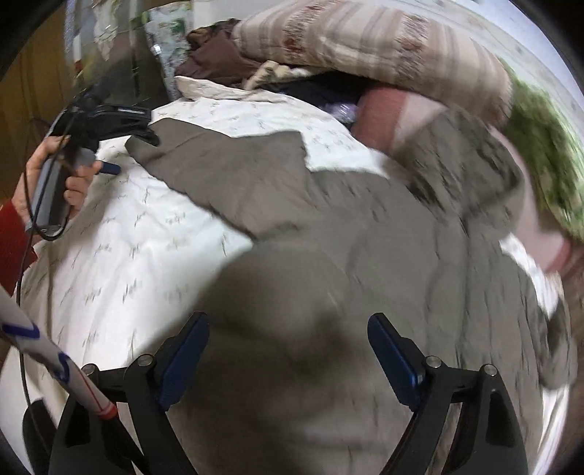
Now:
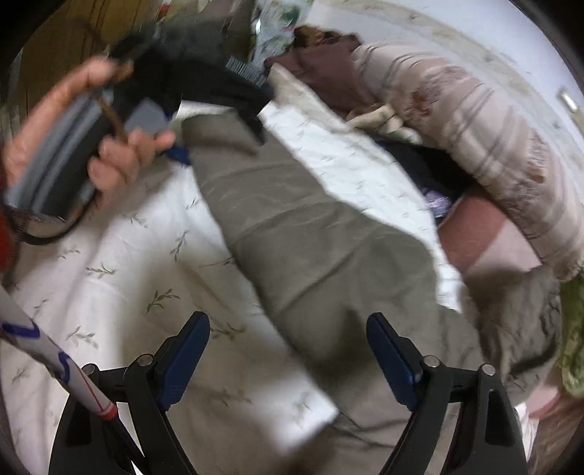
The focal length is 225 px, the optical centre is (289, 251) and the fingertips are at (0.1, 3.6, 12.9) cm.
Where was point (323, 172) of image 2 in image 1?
[232, 127]
